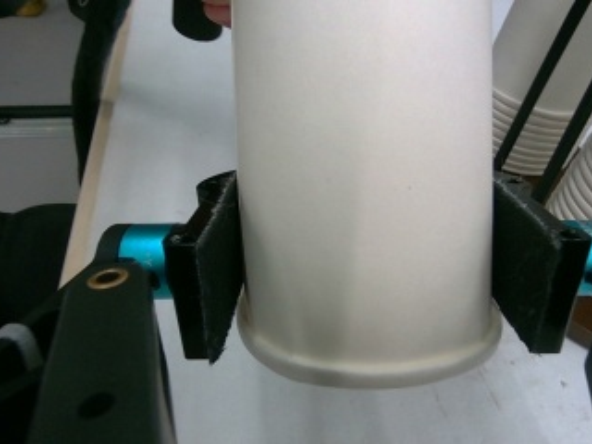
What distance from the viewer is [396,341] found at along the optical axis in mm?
82

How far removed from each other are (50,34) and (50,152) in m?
0.998

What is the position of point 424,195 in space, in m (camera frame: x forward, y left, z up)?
(0.078, -0.025, 0.005)

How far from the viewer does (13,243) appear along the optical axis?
322 millimetres

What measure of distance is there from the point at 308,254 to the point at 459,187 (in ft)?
0.112

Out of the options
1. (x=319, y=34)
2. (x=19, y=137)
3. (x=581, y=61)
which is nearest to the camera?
(x=319, y=34)

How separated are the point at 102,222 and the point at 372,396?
0.161 meters

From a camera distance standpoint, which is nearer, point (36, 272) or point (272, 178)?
point (272, 178)

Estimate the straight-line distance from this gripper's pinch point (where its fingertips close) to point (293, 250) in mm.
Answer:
33

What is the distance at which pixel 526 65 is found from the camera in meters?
0.203

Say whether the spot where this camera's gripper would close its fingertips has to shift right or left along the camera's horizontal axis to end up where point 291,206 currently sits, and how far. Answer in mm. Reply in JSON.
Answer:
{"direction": "left", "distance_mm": 18}

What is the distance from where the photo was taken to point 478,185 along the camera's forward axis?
0.083 meters

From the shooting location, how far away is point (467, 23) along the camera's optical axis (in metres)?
0.075

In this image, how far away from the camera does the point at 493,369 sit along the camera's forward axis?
6.51 inches

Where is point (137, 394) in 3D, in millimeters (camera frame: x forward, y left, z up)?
(52, 20, -22)

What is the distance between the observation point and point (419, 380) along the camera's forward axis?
3.26 inches

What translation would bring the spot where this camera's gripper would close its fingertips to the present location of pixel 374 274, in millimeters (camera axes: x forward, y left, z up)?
(-31, 2, -4)

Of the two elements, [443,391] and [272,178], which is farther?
[443,391]

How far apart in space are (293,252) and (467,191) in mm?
38

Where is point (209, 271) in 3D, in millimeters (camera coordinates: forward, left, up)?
(81, 17, -10)

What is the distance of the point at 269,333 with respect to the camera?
0.301 ft

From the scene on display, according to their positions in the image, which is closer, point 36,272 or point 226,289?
point 226,289

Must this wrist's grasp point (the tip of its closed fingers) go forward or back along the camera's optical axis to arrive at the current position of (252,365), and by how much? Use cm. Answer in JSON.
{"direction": "forward", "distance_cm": 5.5}

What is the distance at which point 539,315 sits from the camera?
0.077 m

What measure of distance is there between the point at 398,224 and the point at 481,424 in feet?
0.387

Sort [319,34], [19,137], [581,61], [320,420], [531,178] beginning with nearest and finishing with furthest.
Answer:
[319,34] < [320,420] < [581,61] < [531,178] < [19,137]
